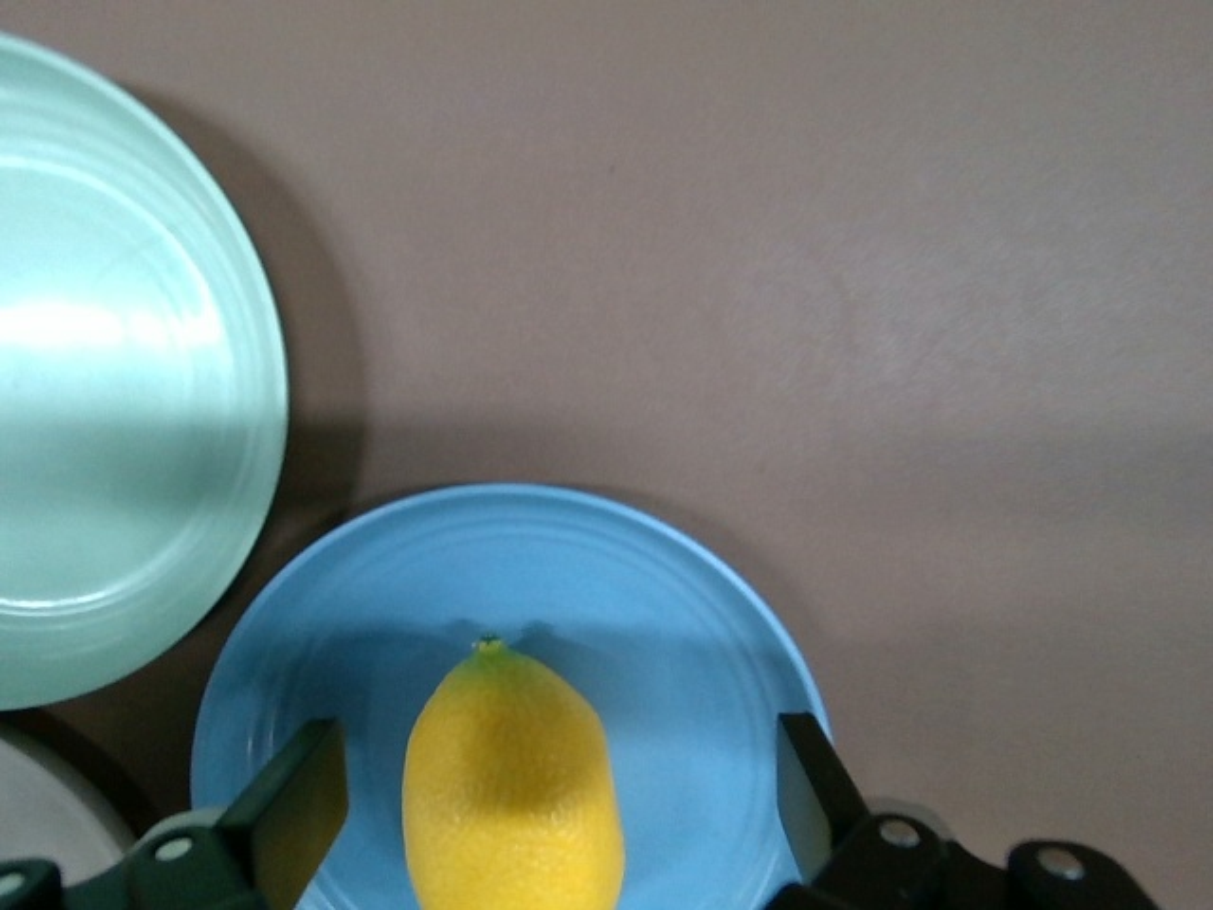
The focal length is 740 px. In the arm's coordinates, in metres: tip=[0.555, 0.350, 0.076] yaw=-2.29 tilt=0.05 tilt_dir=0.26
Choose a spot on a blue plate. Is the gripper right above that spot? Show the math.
Blue plate: pixel (626, 569)
Going straight down, the gripper lands at: (584, 628)
Offset right in the picture ≈ 0.014 m
Offset up in the picture ≈ 0.020 m
Picture right, in the arm's axes = (cos(yaw), sin(yaw)) = (cos(-2.29), sin(-2.29)) = (-0.659, -0.752)
Picture up, in the arm's axes = (-sin(yaw), cos(yaw)) = (0.752, -0.659)
Move = offset right · picture right + offset up · picture up = 0.014 · (-0.659, -0.752) + 0.020 · (0.752, -0.659) = (0.006, -0.024) m
New position = tip + move = (0.555, 0.350) + (0.006, -0.024) = (0.561, 0.326) m
Distance to move = √(0.006² + (-0.024)²) = 0.025 m
Lined up (within 0.02 m)? 0.025 ≥ 0.02, so no
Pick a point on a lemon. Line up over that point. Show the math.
Lemon: pixel (512, 782)
Going straight down, the gripper lands at: (584, 628)
Offset right in the picture ≈ -0.015 m
Offset up in the picture ≈ -0.022 m
Picture right, in the arm's axes = (cos(yaw), sin(yaw)) = (cos(-2.29), sin(-2.29)) = (-0.659, -0.752)
Picture up, in the arm's axes = (-sin(yaw), cos(yaw)) = (0.752, -0.659)
Move = offset right · picture right + offset up · picture up = -0.015 · (-0.659, -0.752) + (-0.022) · (0.752, -0.659) = (-0.007, 0.026) m
New position = tip + move = (0.555, 0.350) + (-0.007, 0.026) = (0.548, 0.376) m
Distance to move = √((-0.007)² + 0.026²) = 0.027 m
Lined up before moving (within 0.02 m)? 0.027 ≥ 0.02, so no
